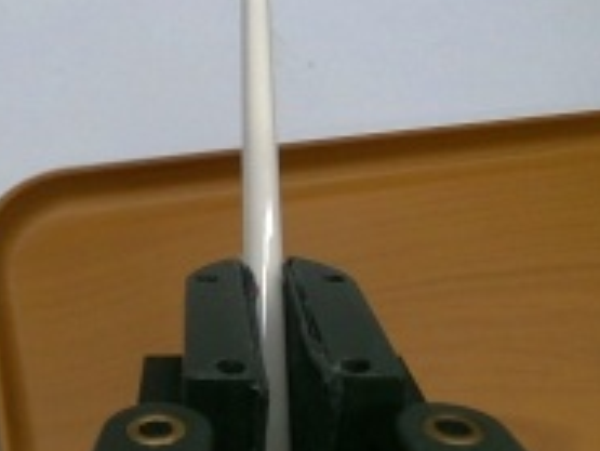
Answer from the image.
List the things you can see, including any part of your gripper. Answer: Black gripper jaws, white rod, brown wood-look tray, pale surface
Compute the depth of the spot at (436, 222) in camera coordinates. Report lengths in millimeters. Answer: Approx. 268 mm
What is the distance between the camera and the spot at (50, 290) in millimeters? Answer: Approx. 207 mm
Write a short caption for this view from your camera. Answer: Gripper jaws around a slim white rod
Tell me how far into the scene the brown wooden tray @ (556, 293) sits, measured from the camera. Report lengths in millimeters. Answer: Approx. 256 mm
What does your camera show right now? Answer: Two black gripper jaws sit on either side of a slim, glossy white rod, with a brown wood-grain tray and a pale surface behind them.
